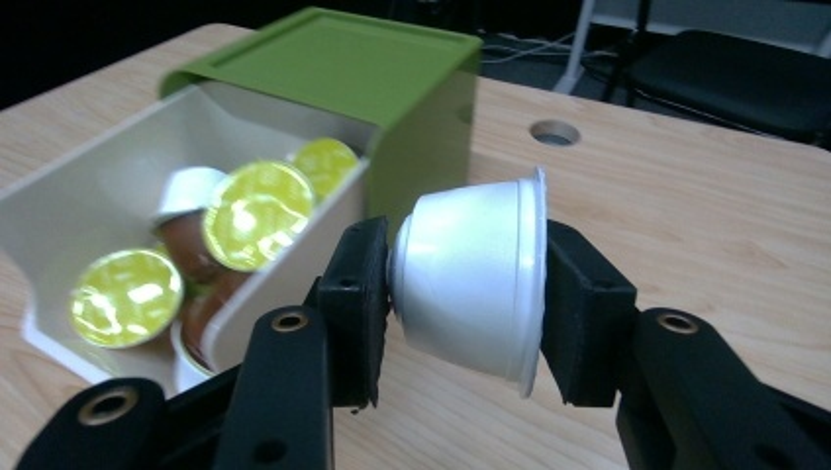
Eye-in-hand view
Query: What width must the gripper clear to close on the white capsule? (Unit: mm) Number only.
Result: 32
Query: Quick one: depth of the drawer? (Unit: mm) Number only.
Result: 211
